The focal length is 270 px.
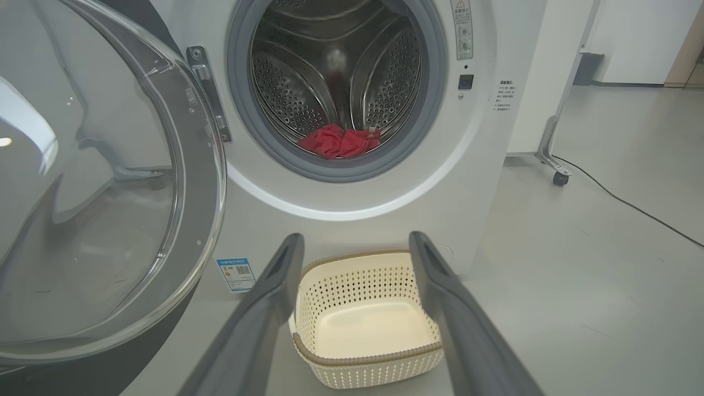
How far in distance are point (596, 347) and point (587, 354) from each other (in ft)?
0.101

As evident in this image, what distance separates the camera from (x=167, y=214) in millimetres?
293

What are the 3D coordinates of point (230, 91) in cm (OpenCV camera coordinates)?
(-17.6, -14.9, 39.3)

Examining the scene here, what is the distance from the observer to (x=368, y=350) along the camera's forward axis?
507 mm

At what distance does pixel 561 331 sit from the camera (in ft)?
1.743

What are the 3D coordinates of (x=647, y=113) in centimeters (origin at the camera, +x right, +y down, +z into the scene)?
(212.4, -57.7, 184.4)

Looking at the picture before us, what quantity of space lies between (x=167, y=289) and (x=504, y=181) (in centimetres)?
111.9

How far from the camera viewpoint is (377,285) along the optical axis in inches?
22.71

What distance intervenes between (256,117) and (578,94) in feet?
9.613

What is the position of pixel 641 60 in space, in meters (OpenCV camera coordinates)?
(2.748, -1.272, 2.417)

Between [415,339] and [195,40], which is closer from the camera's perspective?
[195,40]

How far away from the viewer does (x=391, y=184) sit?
0.498 meters

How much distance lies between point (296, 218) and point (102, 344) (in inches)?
13.41

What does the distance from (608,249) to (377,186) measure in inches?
28.34

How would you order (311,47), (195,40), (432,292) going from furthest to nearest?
(311,47), (195,40), (432,292)

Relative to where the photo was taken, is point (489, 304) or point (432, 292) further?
point (489, 304)

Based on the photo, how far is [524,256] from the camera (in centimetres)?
71.3

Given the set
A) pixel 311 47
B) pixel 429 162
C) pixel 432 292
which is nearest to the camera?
pixel 432 292

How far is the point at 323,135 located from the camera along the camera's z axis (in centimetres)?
51.5

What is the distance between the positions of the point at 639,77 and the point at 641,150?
204.3 cm

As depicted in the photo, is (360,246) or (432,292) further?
(360,246)

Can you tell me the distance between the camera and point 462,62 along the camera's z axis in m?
0.392

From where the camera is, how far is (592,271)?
0.664 metres
